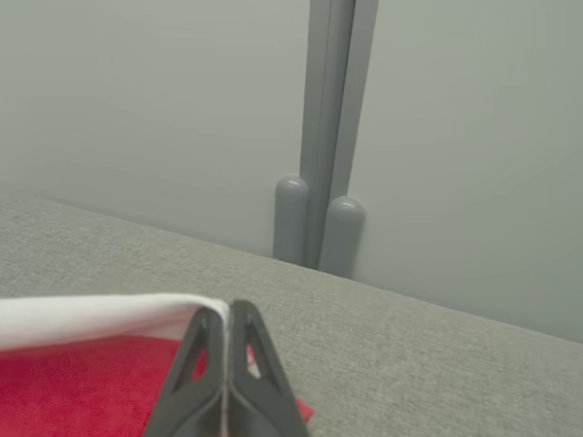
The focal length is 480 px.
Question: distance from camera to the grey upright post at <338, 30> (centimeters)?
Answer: 46.4

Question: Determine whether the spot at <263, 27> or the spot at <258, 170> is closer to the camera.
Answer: spot at <263, 27>

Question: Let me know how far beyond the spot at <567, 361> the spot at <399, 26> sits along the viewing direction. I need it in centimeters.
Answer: 21.7

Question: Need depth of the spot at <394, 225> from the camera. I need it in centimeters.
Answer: 53.2

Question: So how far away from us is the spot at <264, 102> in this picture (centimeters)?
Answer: 52.3

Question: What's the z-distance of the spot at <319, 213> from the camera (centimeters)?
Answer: 57.2

